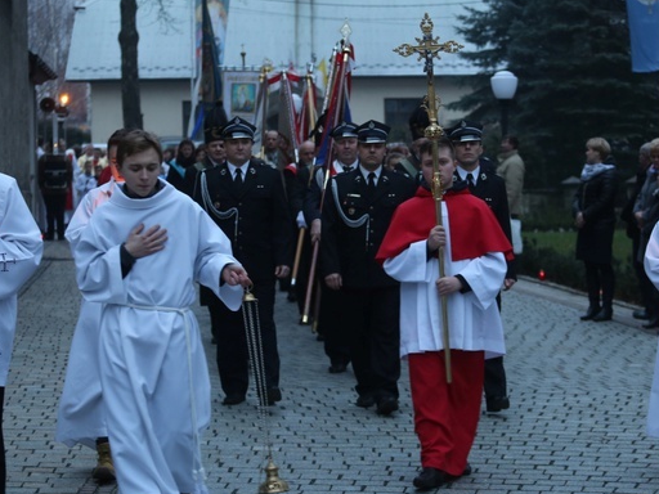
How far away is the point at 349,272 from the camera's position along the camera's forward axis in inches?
440

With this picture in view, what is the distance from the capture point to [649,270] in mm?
8679

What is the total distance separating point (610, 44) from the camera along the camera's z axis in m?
38.0

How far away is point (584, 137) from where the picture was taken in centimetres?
3895

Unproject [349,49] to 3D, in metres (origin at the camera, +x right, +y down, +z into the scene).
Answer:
(0.19, -1.85, 14.16)

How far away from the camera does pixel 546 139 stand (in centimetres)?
3931

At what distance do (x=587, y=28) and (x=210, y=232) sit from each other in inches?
1258

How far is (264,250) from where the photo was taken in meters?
11.2

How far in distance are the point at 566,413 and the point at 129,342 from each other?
4578mm

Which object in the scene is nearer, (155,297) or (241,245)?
(155,297)

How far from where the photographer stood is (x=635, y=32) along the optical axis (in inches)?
753

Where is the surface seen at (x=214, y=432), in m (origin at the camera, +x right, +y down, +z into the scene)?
(-0.74, 1.20, 9.80)

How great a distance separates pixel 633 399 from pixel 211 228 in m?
5.07

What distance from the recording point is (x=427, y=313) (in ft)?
27.8

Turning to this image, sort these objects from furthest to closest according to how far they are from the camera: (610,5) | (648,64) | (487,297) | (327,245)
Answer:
(610,5), (648,64), (327,245), (487,297)

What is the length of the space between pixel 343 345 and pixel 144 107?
147 ft

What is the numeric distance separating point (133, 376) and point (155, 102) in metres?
50.5

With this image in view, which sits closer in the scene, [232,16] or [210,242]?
[210,242]

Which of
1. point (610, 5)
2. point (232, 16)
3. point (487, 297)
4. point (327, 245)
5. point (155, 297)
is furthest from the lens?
point (232, 16)

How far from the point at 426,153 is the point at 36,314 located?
8.80 metres

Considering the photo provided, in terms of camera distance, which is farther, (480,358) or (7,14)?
(7,14)

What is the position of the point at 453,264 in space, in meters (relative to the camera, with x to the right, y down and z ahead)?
(0.70, 0.10, 8.55)

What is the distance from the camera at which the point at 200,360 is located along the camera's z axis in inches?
278
